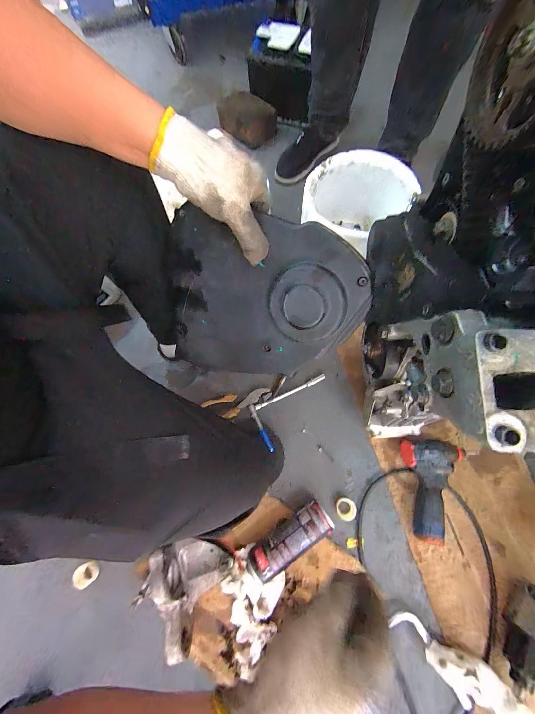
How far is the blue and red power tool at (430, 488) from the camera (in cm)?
56.0
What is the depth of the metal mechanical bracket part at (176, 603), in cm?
51.2
